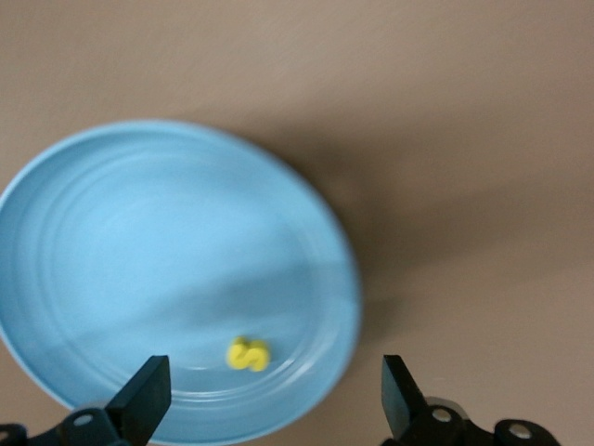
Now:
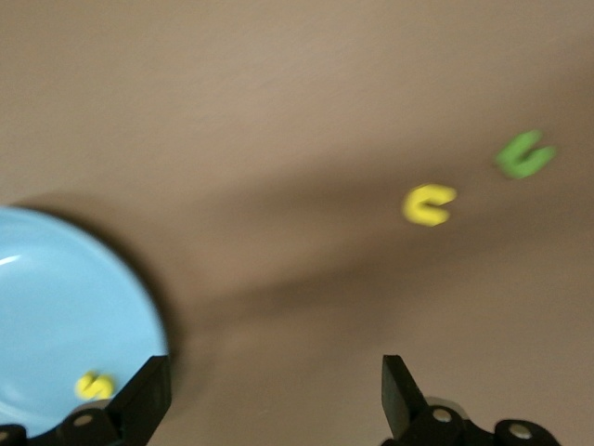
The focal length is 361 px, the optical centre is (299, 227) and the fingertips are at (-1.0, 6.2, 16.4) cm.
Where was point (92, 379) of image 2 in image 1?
[245, 346]
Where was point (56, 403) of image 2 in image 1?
[210, 373]
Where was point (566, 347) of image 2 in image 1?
out of view
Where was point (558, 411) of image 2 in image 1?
out of view
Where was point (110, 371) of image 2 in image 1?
[263, 336]
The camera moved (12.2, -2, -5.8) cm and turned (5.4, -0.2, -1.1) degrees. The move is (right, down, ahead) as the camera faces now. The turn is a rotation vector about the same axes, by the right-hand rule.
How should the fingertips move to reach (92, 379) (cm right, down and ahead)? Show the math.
Same point in image 1: (245, 346)
Lens distortion: small
With the camera's turn undone = (245, 346) rotated by (-5.4, 0.2, 1.1) degrees = (242, 384)
Disparity in x = 242 − 92 = 150 px
Pixels from centre = 242 − 299 = -57 px
Depth = (focal length × move right − pixels from centre × move ahead) / disparity = (361 × 12.2 − (-57) × (-5.8)) / 150 = (4404.2 − 330.6) / 150 = 4073.6 / 150 = 27.2 cm
Right of the camera ≈ -15.9 cm
Down from the camera ≈ 11.6 cm
From the fingertips = (right, down, depth) − fingertips = (-15.9, 11.6, 27.2) − (-1.0, 6.2, 16.4) = (-14.9, 5.4, 10.8) cm
Between the fingers? no
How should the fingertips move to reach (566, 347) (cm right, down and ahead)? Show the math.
Same point in image 1: out of view, so can't triangulate
Depth by eye ≈ 26.1 cm
Right of the camera ≈ 19.5 cm
Down from the camera ≈ 8.8 cm
From the fingertips = (right, down, depth) − fingertips = (19.5, 8.8, 26.1) − (-1.0, 6.2, 16.4) = (20.5, 2.6, 9.7) cm
Between the fingers? no
